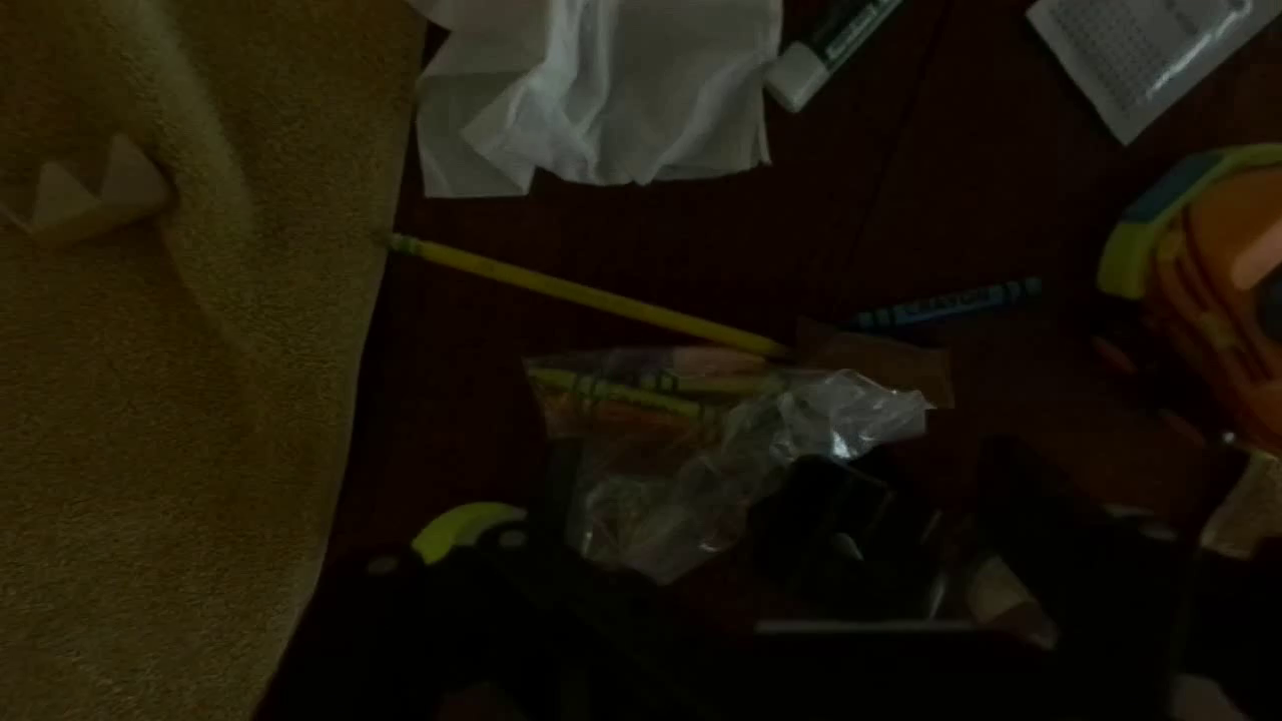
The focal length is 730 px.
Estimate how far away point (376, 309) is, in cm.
30.1
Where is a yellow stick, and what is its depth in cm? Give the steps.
Pixel: (447, 256)
Edges: (392, 240), (790, 354)
Span in the image = √((790 − 392)² + (354 − 240)²) = 414 px
Physical span ≈ 16.5 cm
Distance = focal length × physical span / span in the image = 730 × 16.5 / 414 = 29.1 cm
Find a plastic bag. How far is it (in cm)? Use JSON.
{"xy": [696, 419], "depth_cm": 28.8}
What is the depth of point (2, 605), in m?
0.322
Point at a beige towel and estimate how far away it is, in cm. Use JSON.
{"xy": [184, 323], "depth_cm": 29.4}
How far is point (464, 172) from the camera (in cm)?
28.5
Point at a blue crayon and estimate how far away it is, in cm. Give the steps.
Pixel: (1008, 293)
Edges: (850, 326), (1040, 286)
Span in the image = √((1040 − 850)² + (326 − 286)²) = 194 px
Physical span ≈ 7.5 cm
Distance = focal length × physical span / span in the image = 730 × 7.5 / 194 = 28.2 cm
